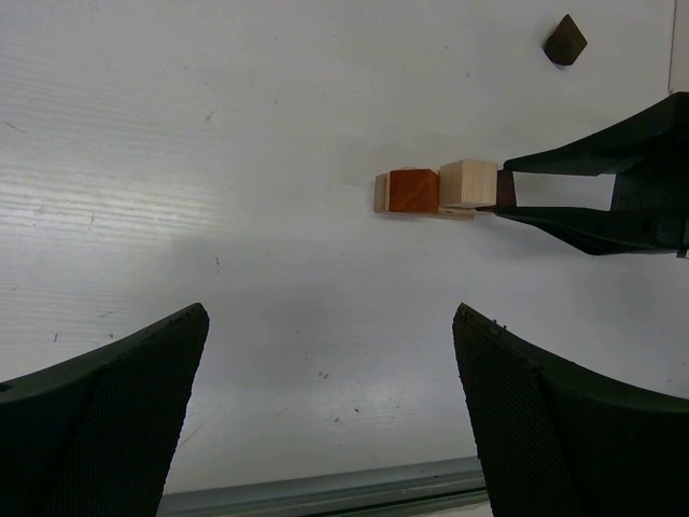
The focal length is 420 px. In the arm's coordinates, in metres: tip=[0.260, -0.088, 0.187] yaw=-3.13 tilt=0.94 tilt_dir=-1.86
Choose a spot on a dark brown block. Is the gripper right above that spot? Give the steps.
Dark brown block: at (563, 47)
Going straight down, the gripper lands at: (248, 283)
Error right in the picture ≈ 0.285 m
Error up in the picture ≈ 0.217 m
Picture right, in the arm's axes = (cos(yaw), sin(yaw)) = (cos(-3.13), sin(-3.13)) = (-1.000, -0.012)
Picture up, in the arm's axes = (-sin(yaw), cos(yaw)) = (0.012, -1.000)
Move = error right * picture right + error up * picture up = 0.285 * (-1.000, -0.012) + 0.217 * (0.012, -1.000) = (-0.282, -0.220) m
New position = tip + move = (0.260, -0.088) + (-0.282, -0.220) = (-0.022, -0.308) m
Length of the move = sqrt((-0.282)^2 + (-0.220)^2) = 0.358 m
Lined up (within 0.02 m)? 0.358 >= 0.02, so no
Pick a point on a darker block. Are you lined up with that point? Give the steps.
Darker block: at (415, 187)
Going straight down, the gripper lands at: (248, 283)
Error right in the picture ≈ 0.105 m
Error up in the picture ≈ 0.068 m
Picture right, in the arm's axes = (cos(yaw), sin(yaw)) = (cos(-3.13), sin(-3.13)) = (-1.000, -0.012)
Picture up, in the arm's axes = (-sin(yaw), cos(yaw)) = (0.012, -1.000)
Move = error right * picture right + error up * picture up = 0.105 * (-1.000, -0.012) + 0.068 * (0.012, -1.000) = (-0.104, -0.069) m
New position = tip + move = (0.260, -0.088) + (-0.104, -0.069) = (0.156, -0.157) m
Length of the move = sqrt((-0.104)^2 + (-0.069)^2) = 0.125 m
Lined up (within 0.02 m)? 0.125 >= 0.02, so no
